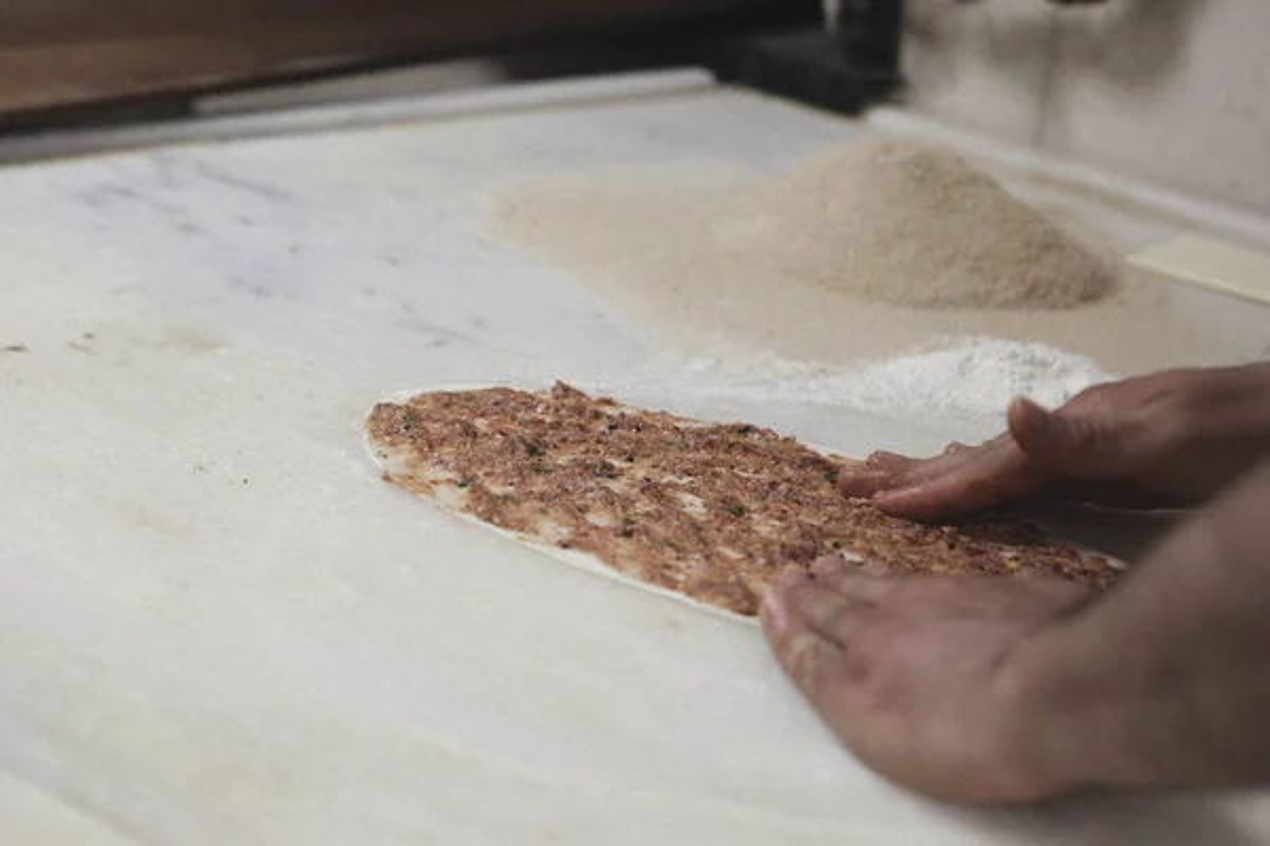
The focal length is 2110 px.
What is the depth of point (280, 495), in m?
0.945
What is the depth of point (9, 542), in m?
0.899
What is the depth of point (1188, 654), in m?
0.703
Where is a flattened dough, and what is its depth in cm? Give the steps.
Position in the image: (672, 498)
Edge pixels: (367, 434), (1110, 580)
Size in the image = √((1110 − 367)² + (580 − 434)²) = 757 px
Actual size ≈ 34.0 cm
Distance = focal length × actual size / size in the image = 2110 × 34.0 / 757 = 94.8 cm
